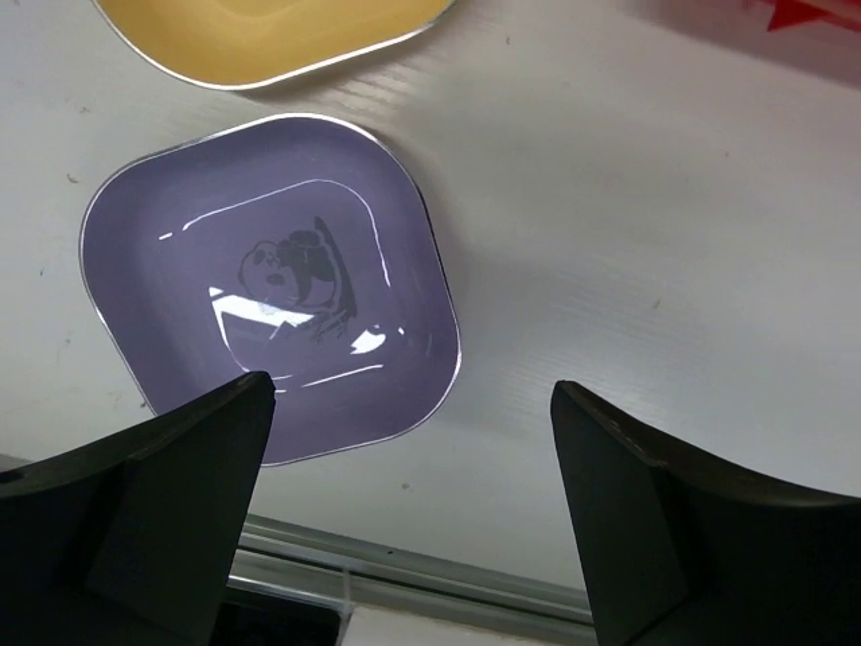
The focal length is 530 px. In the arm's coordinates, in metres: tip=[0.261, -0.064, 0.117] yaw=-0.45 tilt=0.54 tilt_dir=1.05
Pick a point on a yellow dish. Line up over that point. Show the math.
Yellow dish: at (213, 43)
Where the gripper would land: (410, 287)
Offset right in the picture ≈ -0.076 m
Offset up in the picture ≈ 0.101 m
Picture right, in the arm's axes = (cos(yaw), sin(yaw)) = (cos(-0.45), sin(-0.45)) = (0.900, -0.435)
Picture up, in the arm's axes = (-sin(yaw), cos(yaw)) = (0.435, 0.900)
Move = offset right × picture right + offset up × picture up = -0.076 × (0.900, -0.435) + 0.101 × (0.435, 0.900) = (-0.024, 0.124) m
New position = tip + move = (0.261, -0.064) + (-0.024, 0.124) = (0.237, 0.060) m
Distance to move = √((-0.024)² + 0.124²) = 0.126 m
Lined up already (within 0.02 m)? 0.126 ≥ 0.02, so no
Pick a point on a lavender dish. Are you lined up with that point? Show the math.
Lavender dish: at (267, 245)
Where the gripper would land: (410, 287)
Offset right in the picture ≈ -0.066 m
Offset up in the picture ≈ 0.019 m
Picture right, in the arm's axes = (cos(yaw), sin(yaw)) = (cos(-0.45), sin(-0.45)) = (0.900, -0.435)
Picture up, in the arm's axes = (-sin(yaw), cos(yaw)) = (0.435, 0.900)
Move = offset right × picture right + offset up × picture up = -0.066 × (0.900, -0.435) + 0.019 × (0.435, 0.900) = (-0.051, 0.046) m
New position = tip + move = (0.261, -0.064) + (-0.051, 0.046) = (0.210, -0.018) m
Distance to move = √((-0.051)² + 0.046²) = 0.069 m
Lined up (within 0.02 m)? 0.069 ≥ 0.02, so no
